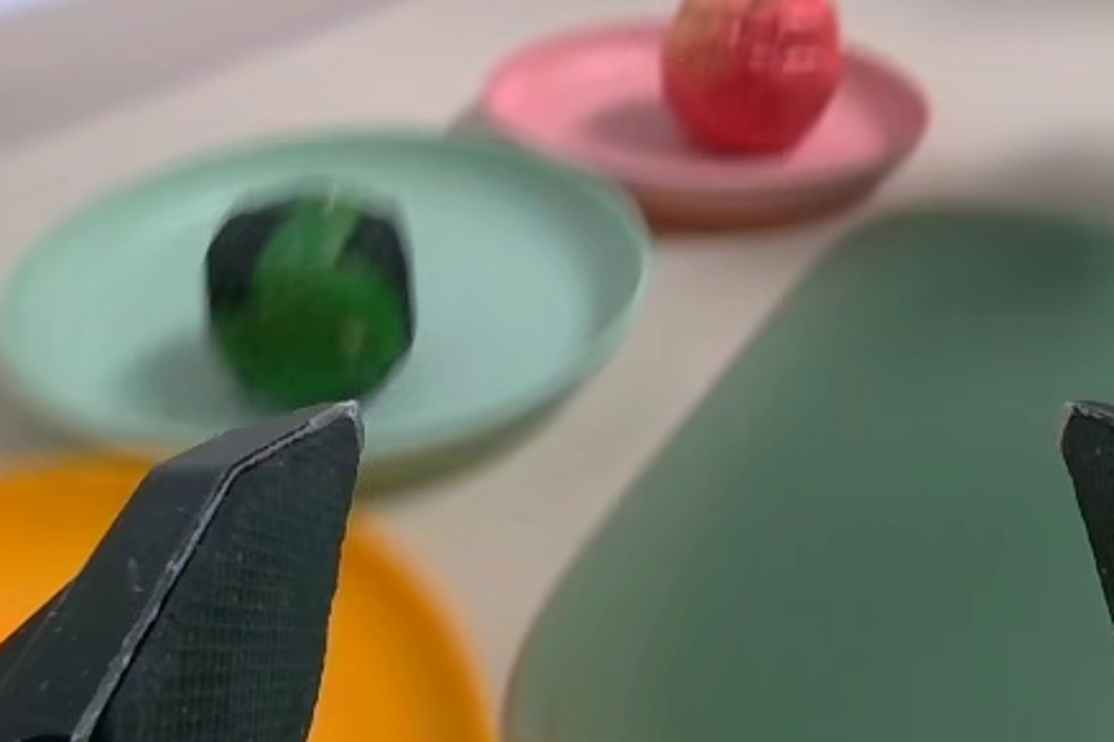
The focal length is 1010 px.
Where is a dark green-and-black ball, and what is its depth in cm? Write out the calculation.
Location: (309, 302)
Edge pixels: (211, 309), (411, 292)
Span in pixels = √((411 − 211)² + (309 − 292)²) = 201 px
Physical span ≈ 5.1 cm
Depth = focal length × physical span / span in pixels = 1010 × 5.1 / 201 = 25.6 cm
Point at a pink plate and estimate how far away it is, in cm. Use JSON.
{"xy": [577, 98], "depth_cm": 45.2}
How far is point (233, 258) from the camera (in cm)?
25.6
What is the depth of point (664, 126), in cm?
43.5
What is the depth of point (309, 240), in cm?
25.6
